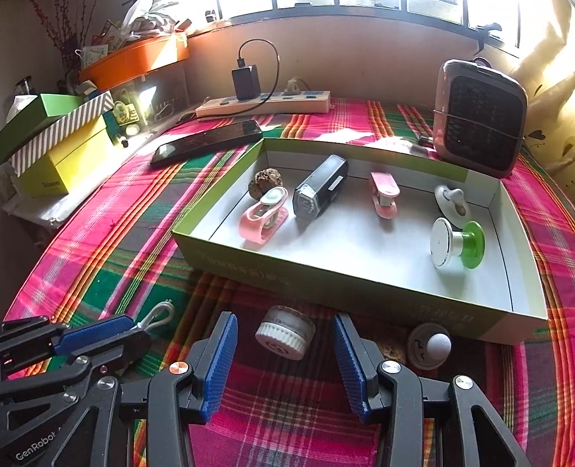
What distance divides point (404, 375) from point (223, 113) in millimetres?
475

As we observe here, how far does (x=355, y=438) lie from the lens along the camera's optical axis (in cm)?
8.9

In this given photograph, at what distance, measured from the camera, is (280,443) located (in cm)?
9.0

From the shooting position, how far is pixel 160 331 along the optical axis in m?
0.140

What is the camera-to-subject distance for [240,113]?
423mm

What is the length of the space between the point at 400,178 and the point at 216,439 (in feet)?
0.791

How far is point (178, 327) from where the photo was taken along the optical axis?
14.2 cm

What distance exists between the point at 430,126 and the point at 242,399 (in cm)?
45.0

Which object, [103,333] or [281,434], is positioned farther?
[103,333]

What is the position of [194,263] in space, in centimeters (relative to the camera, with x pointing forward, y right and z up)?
(16.4, -6.3, -2.0)

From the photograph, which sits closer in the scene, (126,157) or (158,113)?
(126,157)

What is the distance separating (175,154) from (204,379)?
0.307 m

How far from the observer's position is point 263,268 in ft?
0.446

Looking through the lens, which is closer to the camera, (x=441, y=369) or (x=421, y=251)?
(x=441, y=369)

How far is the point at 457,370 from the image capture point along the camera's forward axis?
104 mm

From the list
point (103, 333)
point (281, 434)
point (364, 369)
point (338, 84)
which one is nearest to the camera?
point (364, 369)

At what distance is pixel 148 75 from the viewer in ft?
1.342

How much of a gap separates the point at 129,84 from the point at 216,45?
220 millimetres

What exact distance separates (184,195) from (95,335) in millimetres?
169

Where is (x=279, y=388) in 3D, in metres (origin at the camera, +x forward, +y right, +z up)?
(0.112, -0.004, -0.078)

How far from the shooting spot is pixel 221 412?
0.103 metres

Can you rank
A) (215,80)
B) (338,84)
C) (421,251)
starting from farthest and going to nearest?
1. (215,80)
2. (338,84)
3. (421,251)

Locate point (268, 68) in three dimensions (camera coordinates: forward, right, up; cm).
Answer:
(49.4, -4.1, 37.7)
